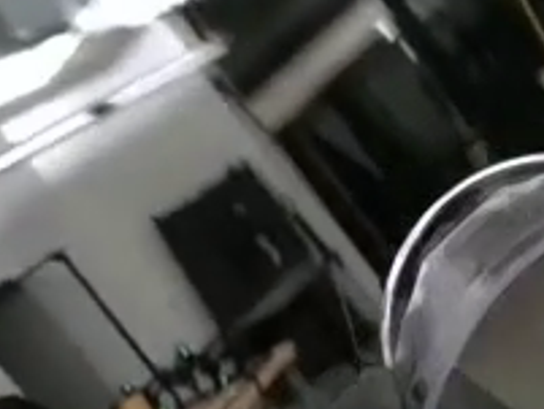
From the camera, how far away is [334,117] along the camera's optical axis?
5.189 metres

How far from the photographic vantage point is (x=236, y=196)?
5203 millimetres

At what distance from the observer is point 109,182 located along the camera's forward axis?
16.537 ft

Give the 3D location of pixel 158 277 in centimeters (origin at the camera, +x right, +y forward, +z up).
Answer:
(-61.9, 487.6, -40.6)

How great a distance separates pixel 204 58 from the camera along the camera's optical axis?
5454 mm

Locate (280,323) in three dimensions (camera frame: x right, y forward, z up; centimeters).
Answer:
(5.3, 496.0, -67.7)

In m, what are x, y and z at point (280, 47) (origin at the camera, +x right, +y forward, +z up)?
(0.056, 5.191, 0.913)

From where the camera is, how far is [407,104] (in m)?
4.991

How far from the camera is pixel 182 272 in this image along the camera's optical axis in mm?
4927

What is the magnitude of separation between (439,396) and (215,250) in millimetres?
4959

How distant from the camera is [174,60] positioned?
5.427m

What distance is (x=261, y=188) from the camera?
529.2 centimetres

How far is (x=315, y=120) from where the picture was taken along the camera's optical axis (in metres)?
5.239

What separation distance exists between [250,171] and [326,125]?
534 mm

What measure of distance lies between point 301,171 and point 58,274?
5.257 feet

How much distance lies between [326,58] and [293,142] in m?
0.563
